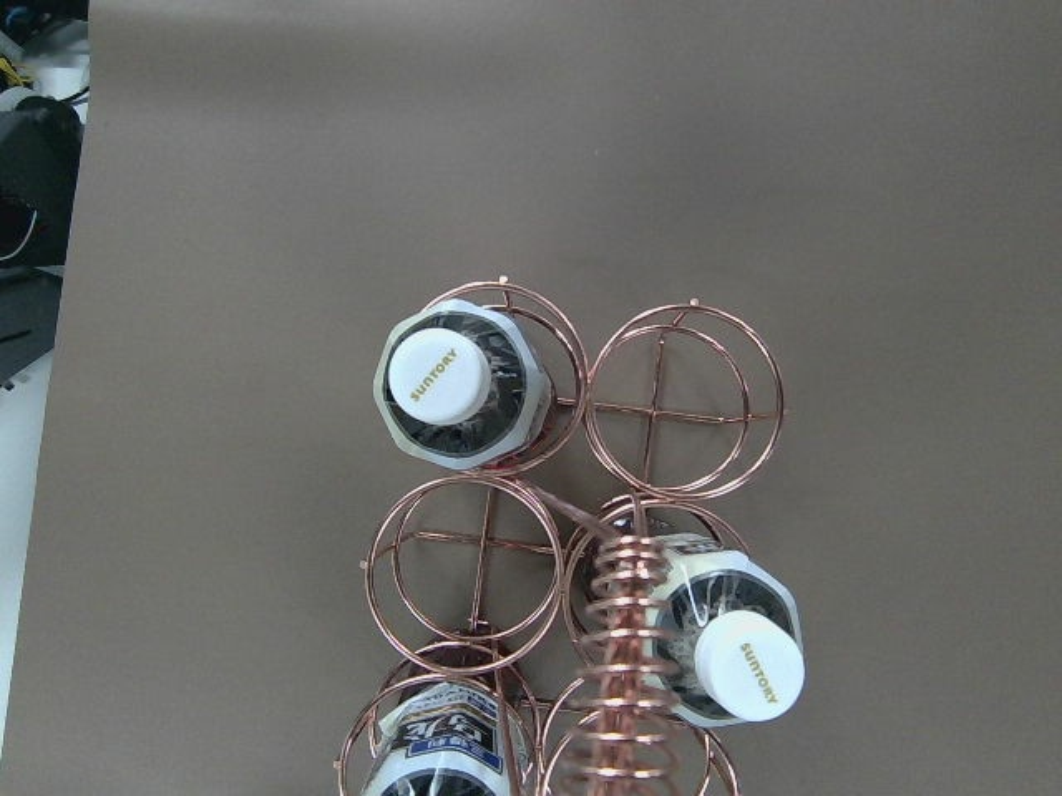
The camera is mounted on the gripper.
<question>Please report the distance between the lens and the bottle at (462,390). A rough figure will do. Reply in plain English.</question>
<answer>The distance between the lens and the bottle at (462,390) is 237 millimetres.</answer>
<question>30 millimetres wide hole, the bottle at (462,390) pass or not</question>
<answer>No</answer>
